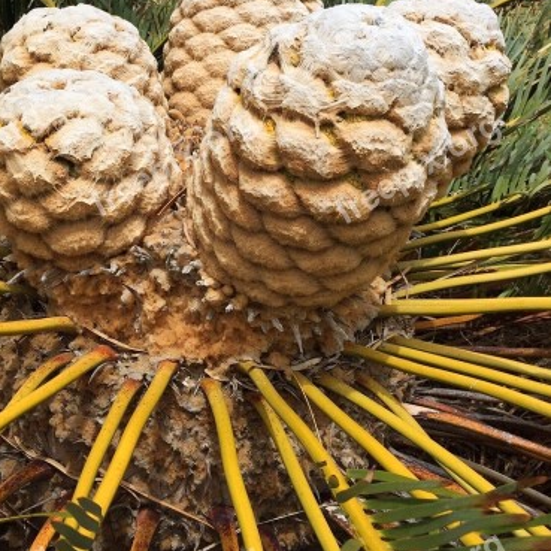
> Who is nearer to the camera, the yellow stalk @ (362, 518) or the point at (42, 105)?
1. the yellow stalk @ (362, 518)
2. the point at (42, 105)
1
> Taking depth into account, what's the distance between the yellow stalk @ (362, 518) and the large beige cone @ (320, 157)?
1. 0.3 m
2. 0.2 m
1
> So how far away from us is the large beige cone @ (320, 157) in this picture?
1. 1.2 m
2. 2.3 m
1
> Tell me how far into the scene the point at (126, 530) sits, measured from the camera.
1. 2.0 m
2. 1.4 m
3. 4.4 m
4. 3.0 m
2
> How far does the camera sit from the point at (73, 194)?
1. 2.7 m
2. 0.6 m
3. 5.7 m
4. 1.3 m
4
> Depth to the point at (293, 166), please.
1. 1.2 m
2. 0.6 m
1
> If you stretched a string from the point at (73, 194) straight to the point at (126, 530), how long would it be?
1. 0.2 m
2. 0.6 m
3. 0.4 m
3
